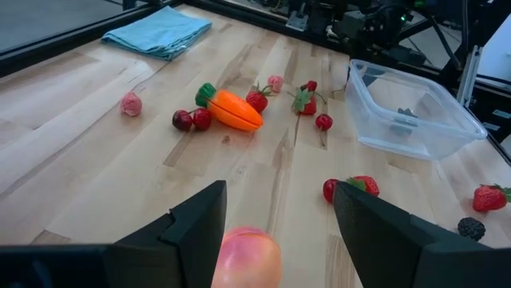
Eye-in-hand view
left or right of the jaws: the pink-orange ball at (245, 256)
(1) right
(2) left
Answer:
2
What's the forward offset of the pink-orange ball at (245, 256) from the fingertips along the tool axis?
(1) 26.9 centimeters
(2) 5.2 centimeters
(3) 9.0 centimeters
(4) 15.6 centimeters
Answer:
2
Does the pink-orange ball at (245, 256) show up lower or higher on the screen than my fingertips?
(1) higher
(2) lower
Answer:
2
